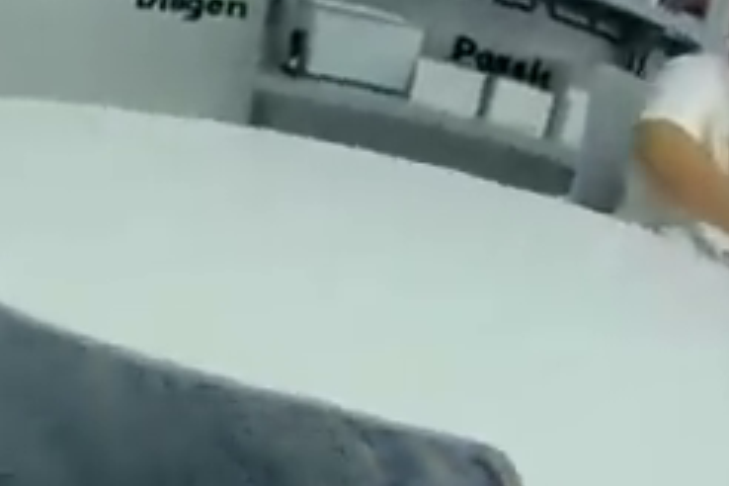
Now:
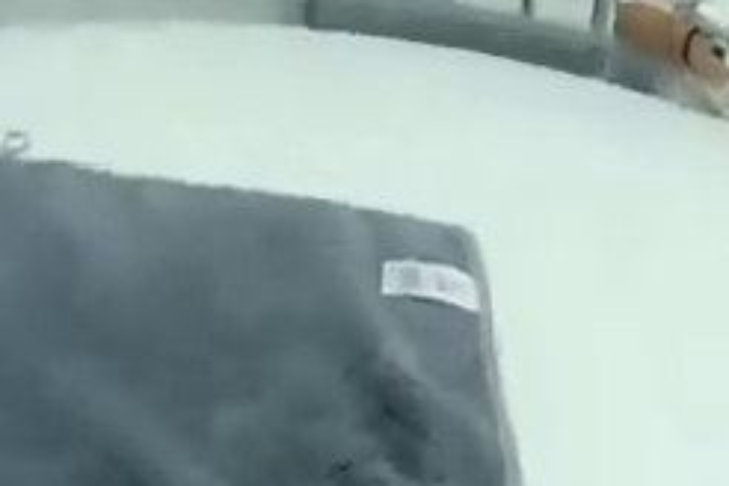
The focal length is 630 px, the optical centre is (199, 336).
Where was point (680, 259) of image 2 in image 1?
[718, 445]
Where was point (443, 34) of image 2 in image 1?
[397, 138]
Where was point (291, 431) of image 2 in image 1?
out of view
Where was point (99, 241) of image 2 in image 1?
[54, 444]
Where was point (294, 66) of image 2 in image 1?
[272, 178]
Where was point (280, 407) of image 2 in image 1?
out of view
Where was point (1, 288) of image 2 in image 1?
out of view
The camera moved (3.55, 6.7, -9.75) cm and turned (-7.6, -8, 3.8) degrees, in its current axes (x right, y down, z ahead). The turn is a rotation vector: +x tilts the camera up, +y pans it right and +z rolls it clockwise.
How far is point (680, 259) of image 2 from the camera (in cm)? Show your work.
In image 1: (718, 445)
Lens distortion: too large to triangulate
Depth ≈ 35.9 cm
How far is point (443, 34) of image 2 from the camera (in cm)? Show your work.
In image 1: (397, 138)
Lens distortion: too large to triangulate
Depth ≈ 216.5 cm
